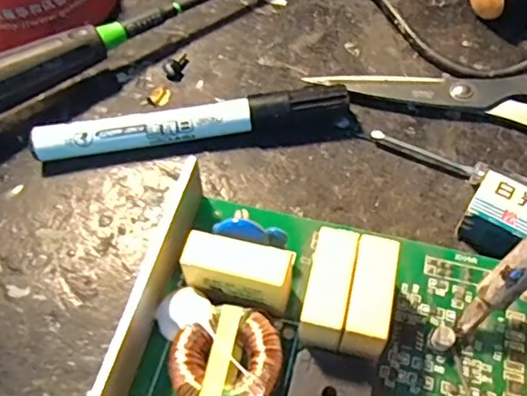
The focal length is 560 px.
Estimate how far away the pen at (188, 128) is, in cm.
25.1
